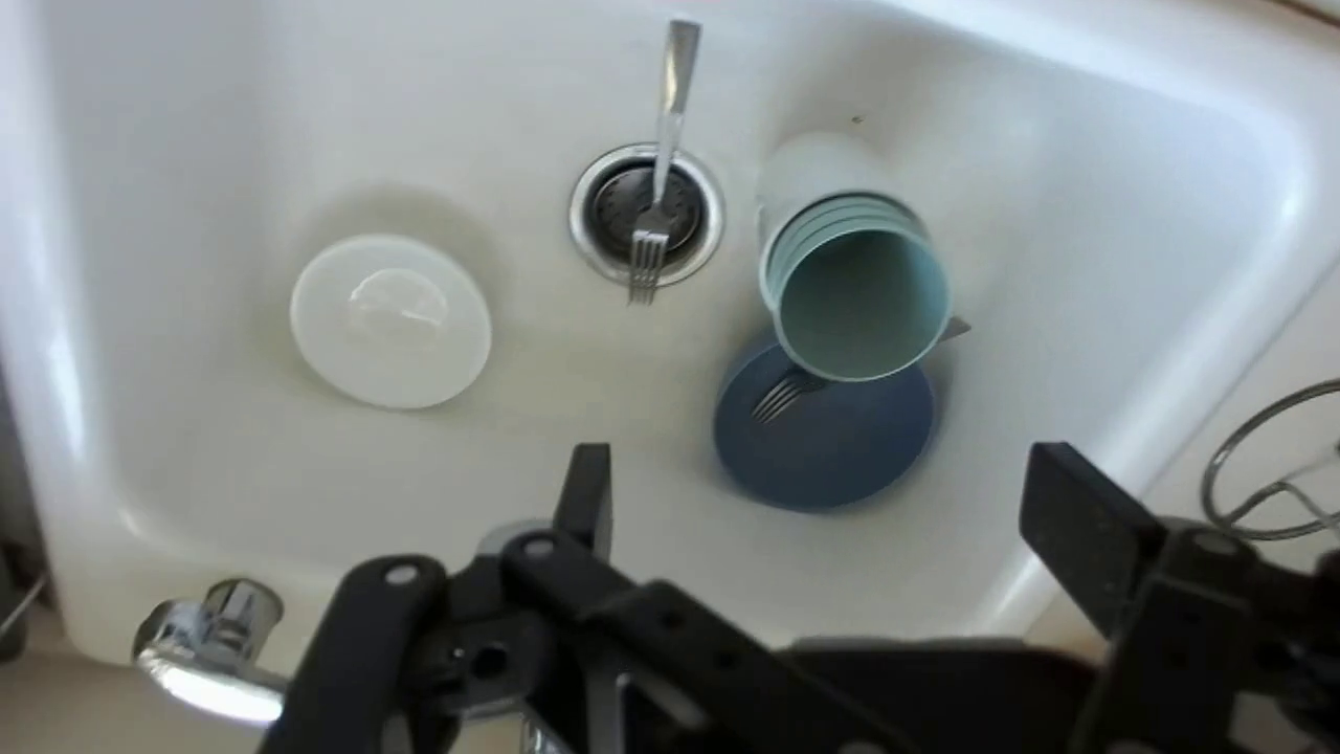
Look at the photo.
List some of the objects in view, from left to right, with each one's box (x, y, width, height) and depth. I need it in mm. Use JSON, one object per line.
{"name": "white sink", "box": [0, 0, 1340, 670], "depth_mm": 456}
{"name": "chrome faucet", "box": [132, 579, 156, 147], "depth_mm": 293}
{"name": "white bowl", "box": [290, 235, 202, 174], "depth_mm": 555}
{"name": "metal sink drain", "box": [568, 143, 156, 144], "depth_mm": 555}
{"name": "silver fork", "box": [628, 20, 73, 285], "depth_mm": 572}
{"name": "blue plate", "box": [713, 334, 222, 178], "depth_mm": 631}
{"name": "silver fork", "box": [751, 316, 221, 108], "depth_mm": 617}
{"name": "light green cup", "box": [762, 194, 190, 187], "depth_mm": 457}

